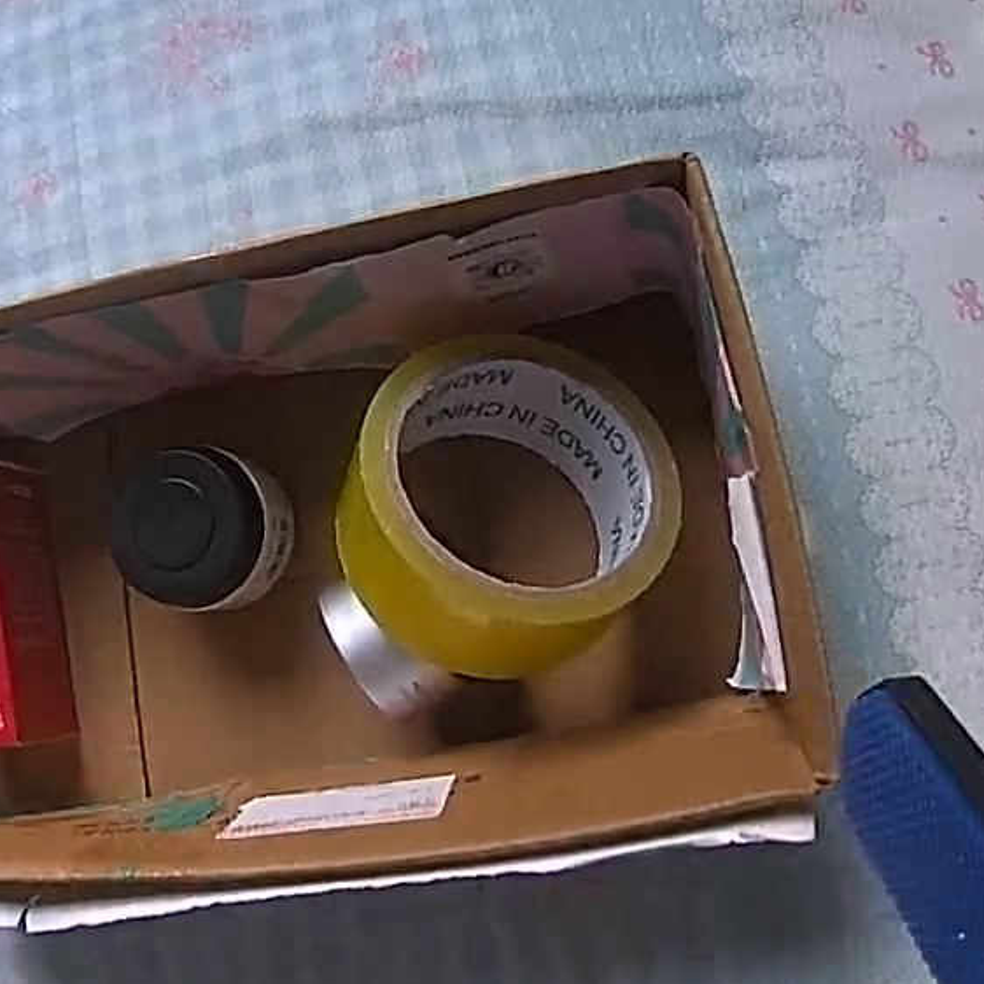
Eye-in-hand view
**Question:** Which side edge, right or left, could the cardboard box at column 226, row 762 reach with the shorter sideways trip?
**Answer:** Left.

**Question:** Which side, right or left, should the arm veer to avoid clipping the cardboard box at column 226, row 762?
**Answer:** Right.

